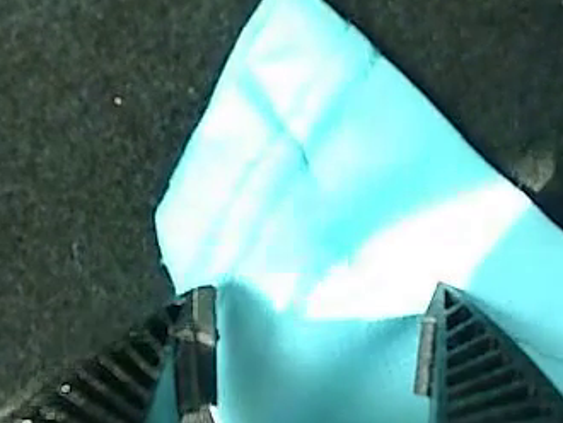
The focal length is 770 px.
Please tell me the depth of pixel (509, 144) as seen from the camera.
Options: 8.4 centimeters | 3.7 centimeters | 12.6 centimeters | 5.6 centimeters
12.6 centimeters
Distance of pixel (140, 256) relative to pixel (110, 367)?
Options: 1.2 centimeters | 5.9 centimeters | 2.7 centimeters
2.7 centimeters
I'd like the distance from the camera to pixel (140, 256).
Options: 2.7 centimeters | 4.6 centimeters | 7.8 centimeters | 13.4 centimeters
13.4 centimeters
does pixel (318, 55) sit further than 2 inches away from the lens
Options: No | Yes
Yes
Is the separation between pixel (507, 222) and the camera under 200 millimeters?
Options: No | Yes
Yes
